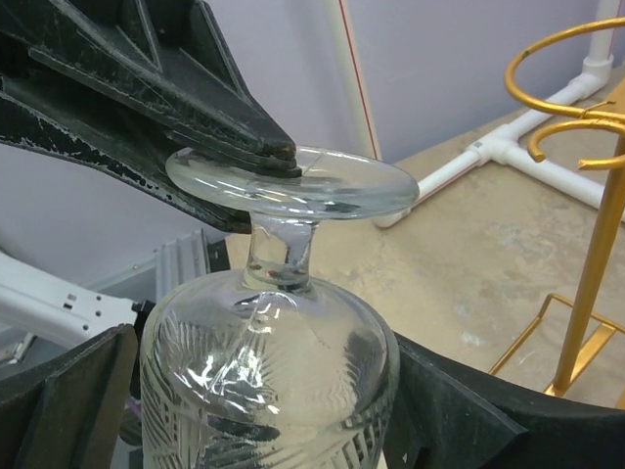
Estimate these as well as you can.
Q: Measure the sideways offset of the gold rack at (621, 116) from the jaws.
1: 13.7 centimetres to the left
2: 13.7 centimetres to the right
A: 2
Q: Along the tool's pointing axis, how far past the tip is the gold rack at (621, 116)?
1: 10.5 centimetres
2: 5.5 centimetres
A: 2
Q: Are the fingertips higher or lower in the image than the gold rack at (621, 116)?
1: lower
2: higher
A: 1
